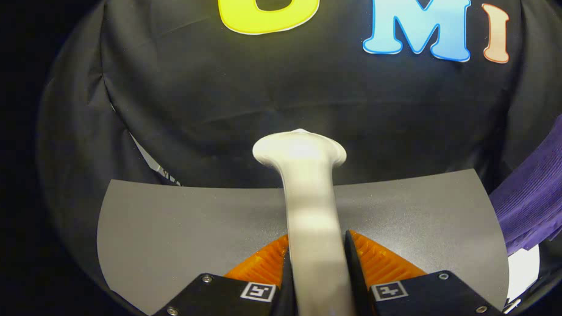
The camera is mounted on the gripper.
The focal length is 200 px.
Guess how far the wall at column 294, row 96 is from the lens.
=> 0.603 meters
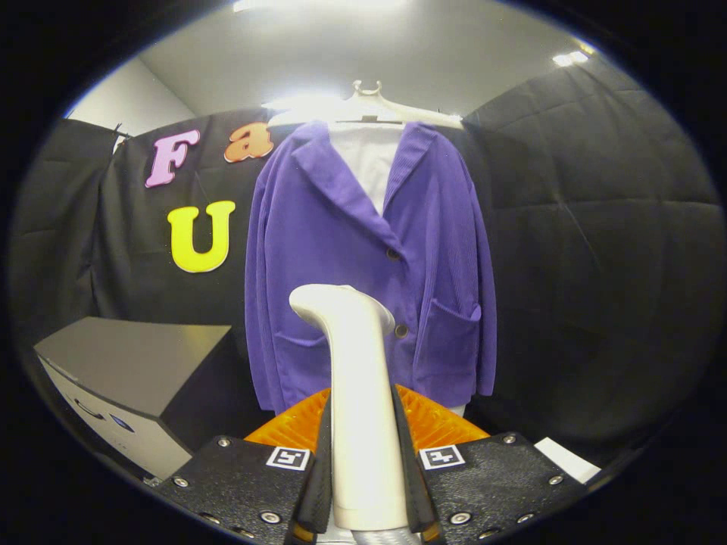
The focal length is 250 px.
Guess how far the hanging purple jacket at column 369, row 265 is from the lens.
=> 0.380 meters
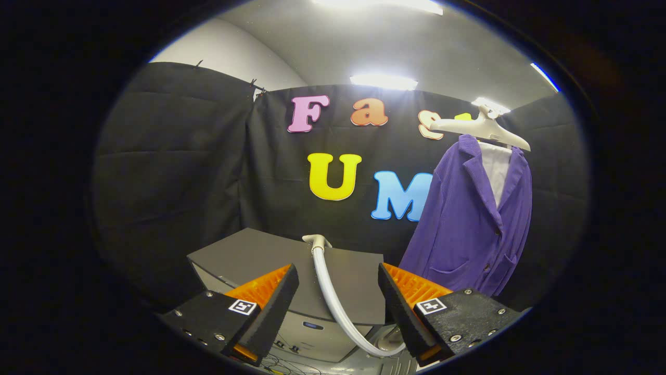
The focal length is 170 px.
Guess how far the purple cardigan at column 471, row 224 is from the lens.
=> 0.342 meters
